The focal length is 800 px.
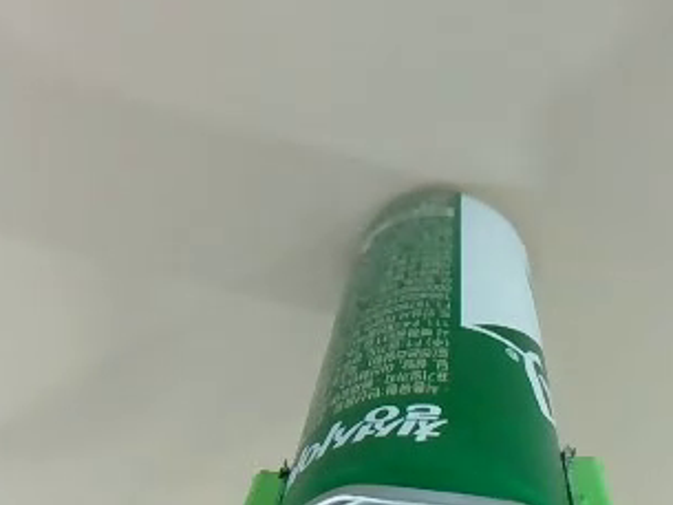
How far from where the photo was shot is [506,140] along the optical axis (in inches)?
8.87

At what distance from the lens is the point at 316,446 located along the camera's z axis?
0.124 metres

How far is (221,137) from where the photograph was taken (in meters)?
0.239

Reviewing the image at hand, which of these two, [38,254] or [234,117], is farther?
[38,254]

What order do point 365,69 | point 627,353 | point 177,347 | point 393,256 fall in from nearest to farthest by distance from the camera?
point 393,256, point 365,69, point 627,353, point 177,347

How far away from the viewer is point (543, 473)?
0.377 ft

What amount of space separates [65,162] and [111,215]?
0.075ft

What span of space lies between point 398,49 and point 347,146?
0.032 metres

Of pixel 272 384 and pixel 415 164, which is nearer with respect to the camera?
pixel 415 164

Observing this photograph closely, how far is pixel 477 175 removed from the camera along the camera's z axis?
0.756ft

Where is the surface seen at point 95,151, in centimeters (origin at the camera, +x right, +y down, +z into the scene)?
(-7.6, -3.2, 24.7)

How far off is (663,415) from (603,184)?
88mm

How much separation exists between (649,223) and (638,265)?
0.014 m

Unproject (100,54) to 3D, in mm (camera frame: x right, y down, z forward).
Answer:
(-72, -60, 233)

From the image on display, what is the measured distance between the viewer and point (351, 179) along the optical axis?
0.238 metres

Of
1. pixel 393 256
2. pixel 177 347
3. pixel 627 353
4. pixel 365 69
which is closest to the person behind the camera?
pixel 393 256

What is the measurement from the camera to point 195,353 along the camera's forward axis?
10.73 inches

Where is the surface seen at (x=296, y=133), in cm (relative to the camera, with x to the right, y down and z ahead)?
(-1.2, -3.5, 23.5)

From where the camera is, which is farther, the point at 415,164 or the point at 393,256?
the point at 415,164

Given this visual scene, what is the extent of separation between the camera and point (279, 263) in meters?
0.253

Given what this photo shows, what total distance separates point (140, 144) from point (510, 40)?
0.378 feet

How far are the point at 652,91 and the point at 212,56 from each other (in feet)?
0.413

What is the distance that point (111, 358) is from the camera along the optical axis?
10.99 inches
